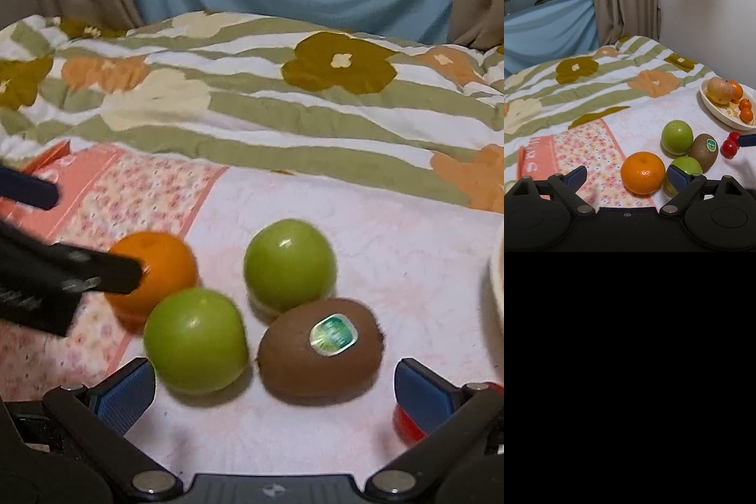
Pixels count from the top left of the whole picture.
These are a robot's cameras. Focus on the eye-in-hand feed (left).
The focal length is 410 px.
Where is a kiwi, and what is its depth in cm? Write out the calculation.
Pixel: (320, 349)
Edge pixels: (259, 346), (382, 350)
Span in pixels = sqrt((382 - 259)**2 + (350 - 346)**2) = 123 px
Actual span ~ 6.1 cm
Depth = focal length * actual span / span in pixels = 410 * 6.1 / 123 = 20.3 cm
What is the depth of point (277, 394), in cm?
20.8
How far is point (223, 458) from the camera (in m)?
0.185
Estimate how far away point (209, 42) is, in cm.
96.9
